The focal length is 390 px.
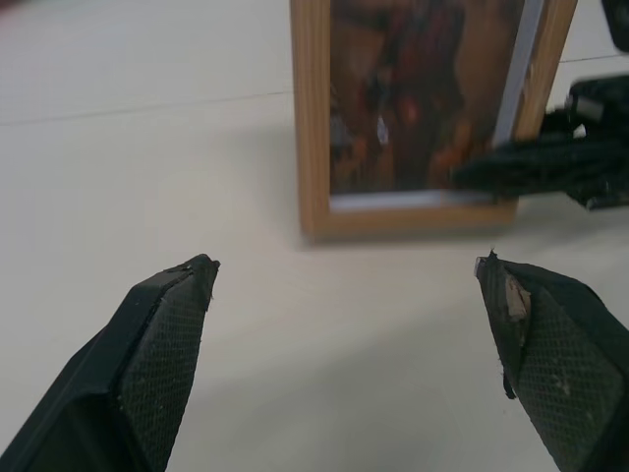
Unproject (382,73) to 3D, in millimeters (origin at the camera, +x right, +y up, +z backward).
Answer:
(34, 81, -191)

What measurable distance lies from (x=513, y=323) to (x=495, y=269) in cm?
1.4

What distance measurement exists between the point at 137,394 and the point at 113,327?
0.012m

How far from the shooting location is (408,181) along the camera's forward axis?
0.224 meters

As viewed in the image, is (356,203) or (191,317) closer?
(191,317)

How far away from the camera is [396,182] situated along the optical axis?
0.735ft

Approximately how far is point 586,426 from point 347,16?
17.4cm

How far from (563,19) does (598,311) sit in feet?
0.564

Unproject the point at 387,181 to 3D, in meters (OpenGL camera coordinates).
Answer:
(0.042, 0.032, -0.223)

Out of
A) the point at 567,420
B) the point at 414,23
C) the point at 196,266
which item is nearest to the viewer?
the point at 567,420

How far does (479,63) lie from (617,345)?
0.171 m

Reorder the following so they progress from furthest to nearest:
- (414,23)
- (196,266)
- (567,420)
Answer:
(414,23) > (196,266) > (567,420)

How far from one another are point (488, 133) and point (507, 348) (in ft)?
0.521

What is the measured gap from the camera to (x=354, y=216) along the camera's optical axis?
8.79 inches

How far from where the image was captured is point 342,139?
207 millimetres

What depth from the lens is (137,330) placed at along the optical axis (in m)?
0.066

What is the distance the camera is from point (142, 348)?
0.211ft

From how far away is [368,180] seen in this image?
0.729 feet

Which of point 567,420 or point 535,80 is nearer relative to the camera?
point 567,420

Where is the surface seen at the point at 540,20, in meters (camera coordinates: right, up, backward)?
(0.106, 0.102, -0.179)

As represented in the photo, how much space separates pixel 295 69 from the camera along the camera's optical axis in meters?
0.185

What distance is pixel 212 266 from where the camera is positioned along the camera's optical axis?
10.6cm
